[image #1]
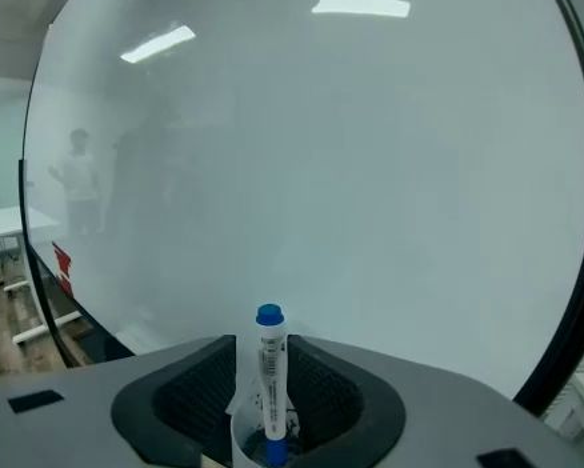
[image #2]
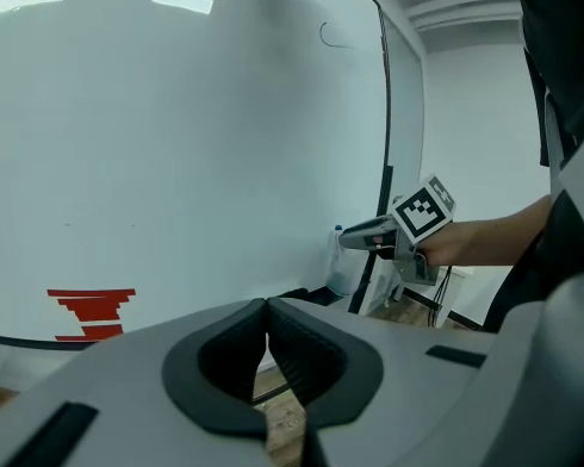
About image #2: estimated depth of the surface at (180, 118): 6 inches
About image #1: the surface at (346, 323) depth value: 4 inches
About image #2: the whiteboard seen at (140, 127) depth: 5 inches
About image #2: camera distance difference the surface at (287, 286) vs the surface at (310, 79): 5 inches
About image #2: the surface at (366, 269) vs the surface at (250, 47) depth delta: 15 inches
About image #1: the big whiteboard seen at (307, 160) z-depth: 4 inches
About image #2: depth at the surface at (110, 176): 5 inches
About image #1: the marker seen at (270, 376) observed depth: 4 inches
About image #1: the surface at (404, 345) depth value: 4 inches
